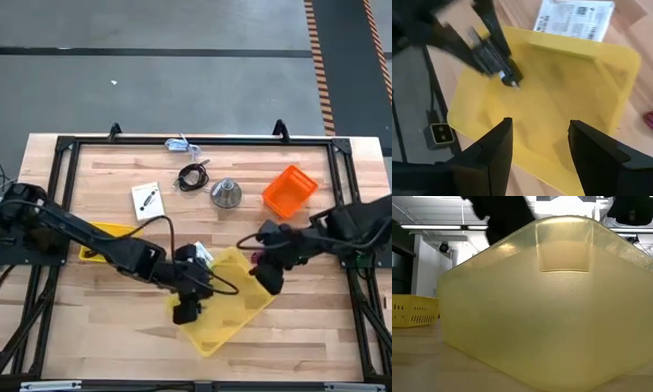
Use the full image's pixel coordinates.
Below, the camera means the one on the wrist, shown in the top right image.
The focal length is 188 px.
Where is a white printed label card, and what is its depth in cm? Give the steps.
Position in the image: (575, 20)
Edge pixels: (538, 11), (609, 21)
Apparent size = √((609 - 538)² + (21 - 11)²) = 72 px
Real size ≈ 12.0 cm
Distance = focal length · real size / apparent size = 188 · 12.0 / 72 = 31.3 cm
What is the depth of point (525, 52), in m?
0.350
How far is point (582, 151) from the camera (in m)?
0.084
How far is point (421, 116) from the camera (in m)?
1.820
